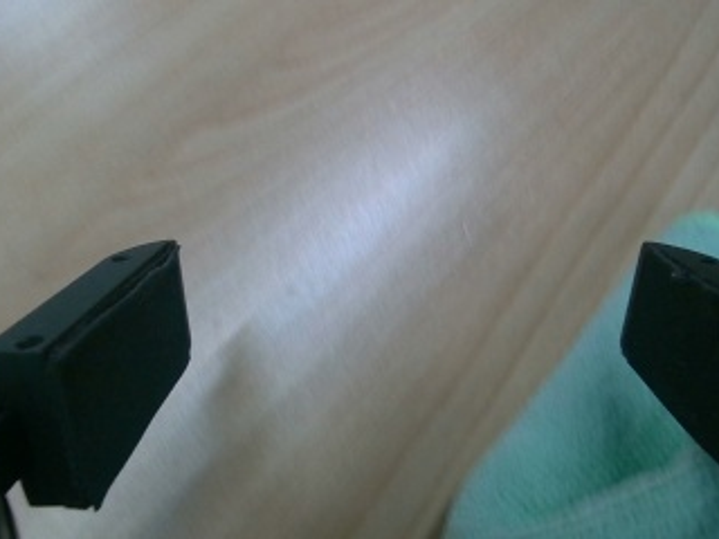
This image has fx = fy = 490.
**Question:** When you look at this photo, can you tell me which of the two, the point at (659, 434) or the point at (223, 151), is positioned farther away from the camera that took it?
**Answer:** the point at (223, 151)

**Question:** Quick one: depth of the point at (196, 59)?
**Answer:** 15.4cm

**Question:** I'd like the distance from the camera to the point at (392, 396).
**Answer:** 12.6cm

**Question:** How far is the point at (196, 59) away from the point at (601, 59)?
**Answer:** 13.6cm

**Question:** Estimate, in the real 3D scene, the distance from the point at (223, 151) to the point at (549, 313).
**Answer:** 10.5cm

